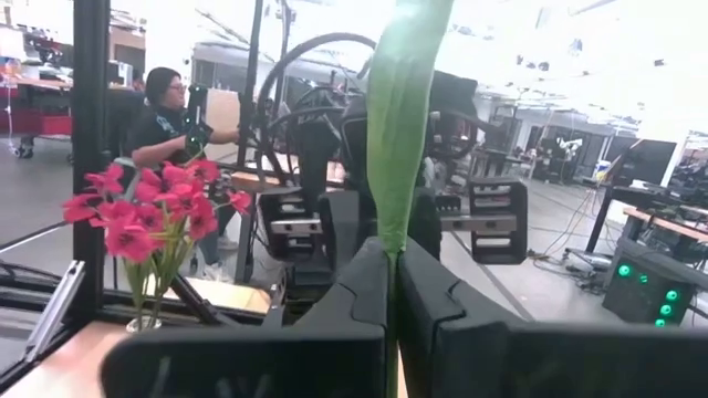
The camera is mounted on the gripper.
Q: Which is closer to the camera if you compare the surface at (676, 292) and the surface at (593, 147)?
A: The surface at (676, 292)
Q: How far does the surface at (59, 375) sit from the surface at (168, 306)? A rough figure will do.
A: About 0.2 metres
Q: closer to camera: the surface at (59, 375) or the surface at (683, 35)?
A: The surface at (59, 375)
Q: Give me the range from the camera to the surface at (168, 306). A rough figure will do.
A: About 0.7 metres
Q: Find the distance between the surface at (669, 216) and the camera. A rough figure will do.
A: About 2.9 metres
